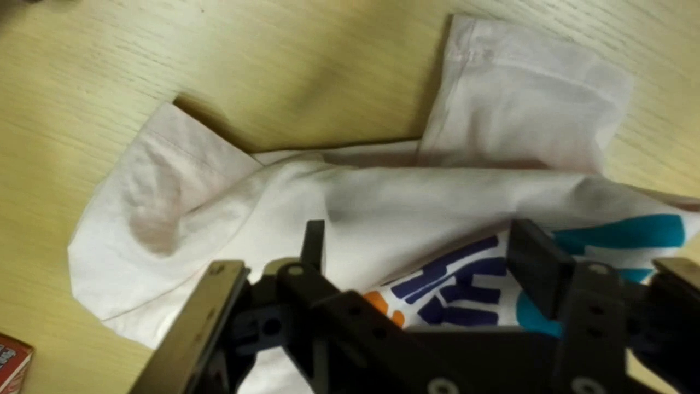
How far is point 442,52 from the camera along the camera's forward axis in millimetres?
194

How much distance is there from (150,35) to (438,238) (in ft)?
0.537

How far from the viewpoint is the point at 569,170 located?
18.0cm

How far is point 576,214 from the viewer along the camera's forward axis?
15.6 cm

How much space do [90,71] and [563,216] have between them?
227 mm

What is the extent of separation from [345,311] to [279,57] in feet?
0.472

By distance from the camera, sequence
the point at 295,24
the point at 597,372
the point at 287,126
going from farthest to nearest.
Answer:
the point at 287,126
the point at 295,24
the point at 597,372

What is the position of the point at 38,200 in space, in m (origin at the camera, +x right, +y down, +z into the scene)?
(-0.180, 0.001, 0.231)

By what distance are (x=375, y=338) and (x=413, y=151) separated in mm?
131

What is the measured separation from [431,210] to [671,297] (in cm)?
8.0

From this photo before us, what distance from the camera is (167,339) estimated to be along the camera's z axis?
0.090 meters

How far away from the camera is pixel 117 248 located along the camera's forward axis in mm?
196

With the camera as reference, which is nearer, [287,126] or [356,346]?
[356,346]

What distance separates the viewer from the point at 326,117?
0.681 ft

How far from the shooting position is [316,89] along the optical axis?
0.660ft

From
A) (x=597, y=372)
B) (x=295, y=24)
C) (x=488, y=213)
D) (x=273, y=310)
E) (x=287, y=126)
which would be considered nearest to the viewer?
(x=597, y=372)

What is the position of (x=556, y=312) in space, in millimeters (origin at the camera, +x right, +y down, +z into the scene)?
(67, 37, 132)

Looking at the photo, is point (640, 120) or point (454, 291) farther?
point (640, 120)

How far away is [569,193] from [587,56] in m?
0.071

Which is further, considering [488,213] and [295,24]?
[295,24]

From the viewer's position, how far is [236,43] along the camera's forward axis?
192 mm

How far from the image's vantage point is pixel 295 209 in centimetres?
17.8

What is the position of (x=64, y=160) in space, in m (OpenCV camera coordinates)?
(-0.157, -0.021, 0.220)
